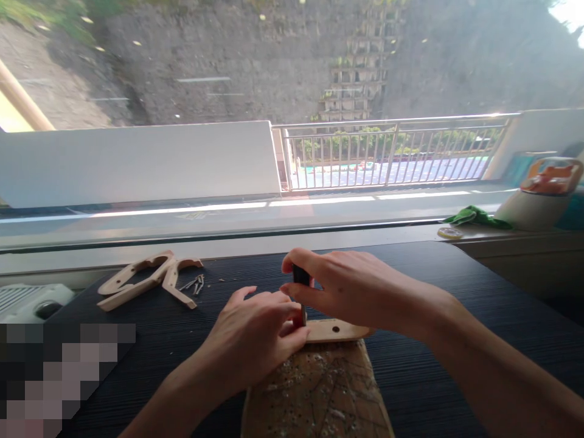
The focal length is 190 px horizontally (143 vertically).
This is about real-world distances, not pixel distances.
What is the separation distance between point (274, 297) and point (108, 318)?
0.305m

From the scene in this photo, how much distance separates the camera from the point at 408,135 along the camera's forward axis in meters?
2.543

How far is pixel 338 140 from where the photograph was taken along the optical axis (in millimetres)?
2610

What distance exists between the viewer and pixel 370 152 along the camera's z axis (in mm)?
2742

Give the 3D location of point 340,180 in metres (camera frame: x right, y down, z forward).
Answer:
(0.725, -0.759, 2.814)

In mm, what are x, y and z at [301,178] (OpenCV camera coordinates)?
(145, -777, 2823)

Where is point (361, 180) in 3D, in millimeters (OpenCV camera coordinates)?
(1038, -773, 2837)

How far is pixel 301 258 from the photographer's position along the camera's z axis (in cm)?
17.4

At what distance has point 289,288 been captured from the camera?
18.1 cm

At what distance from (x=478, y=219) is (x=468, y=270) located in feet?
0.900

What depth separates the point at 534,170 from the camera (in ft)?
1.491

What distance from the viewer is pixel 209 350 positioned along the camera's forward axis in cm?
16.4

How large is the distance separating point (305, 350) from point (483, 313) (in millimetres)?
269

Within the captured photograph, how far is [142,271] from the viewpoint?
449mm

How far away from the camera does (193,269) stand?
434 mm
